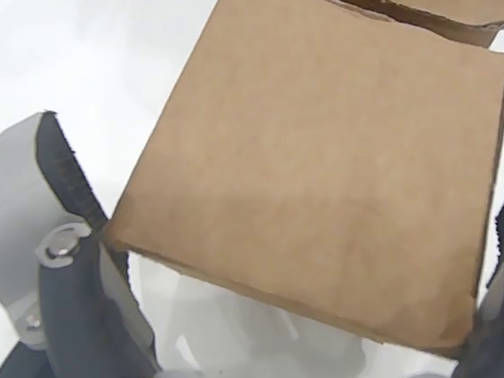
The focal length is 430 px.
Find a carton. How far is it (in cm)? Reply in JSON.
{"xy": [322, 149], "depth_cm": 10.8}
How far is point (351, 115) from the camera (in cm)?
11.2
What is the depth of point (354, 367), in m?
0.157
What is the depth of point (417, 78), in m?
0.119
